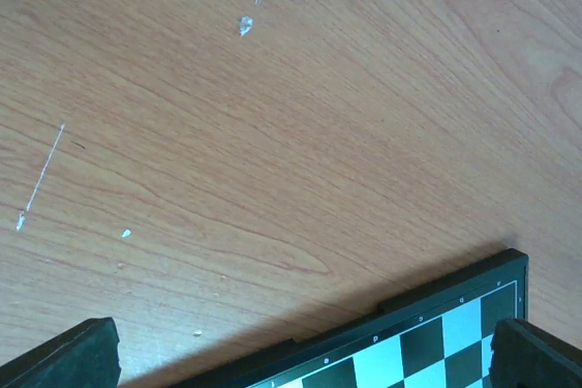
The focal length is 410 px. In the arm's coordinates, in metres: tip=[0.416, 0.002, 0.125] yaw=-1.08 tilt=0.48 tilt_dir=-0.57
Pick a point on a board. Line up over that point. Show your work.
Board: at (407, 382)
Spot straight below the gripper: (209, 227)
Error right in the picture ≈ 0.112 m
Error up in the picture ≈ -0.107 m
Picture right, in the arm's axes = (cos(yaw), sin(yaw)) = (cos(-1.08), sin(-1.08)) = (0.471, -0.882)
Picture up, in the arm's axes = (-sin(yaw), cos(yaw)) = (0.882, 0.471)
Move = error right × picture right + error up × picture up = 0.112 × (0.471, -0.882) + (-0.107) × (0.882, 0.471) = (-0.042, -0.149) m
Target = tip + move = (0.416, 0.002) + (-0.042, -0.149) = (0.374, -0.147) m
Distance to move = √((-0.042)² + (-0.149)²) = 0.155 m
Already lined up (within 0.02 m)? 0.155 ≥ 0.02, so no
